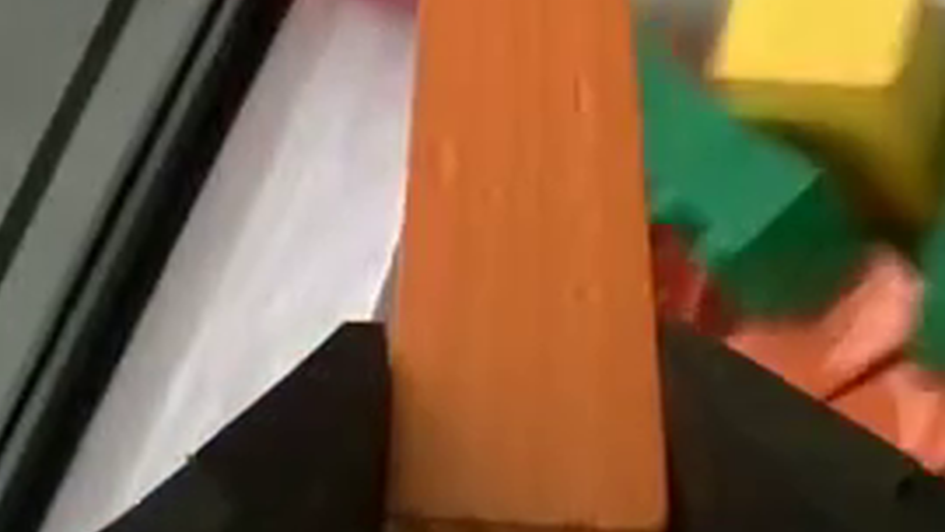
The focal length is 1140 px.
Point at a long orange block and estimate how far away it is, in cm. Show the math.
Location: (526, 218)
Edges: (399, 254), (647, 250)
Apparent size = √((647 − 399)² + (254 − 250)²) = 248 px
Actual size ≈ 2.3 cm
Depth = focal length × actual size ÷ apparent size = 1140 × 2.3 ÷ 248 = 10.6 cm
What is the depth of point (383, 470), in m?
0.091
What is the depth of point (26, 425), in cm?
35.0
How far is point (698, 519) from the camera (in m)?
0.094
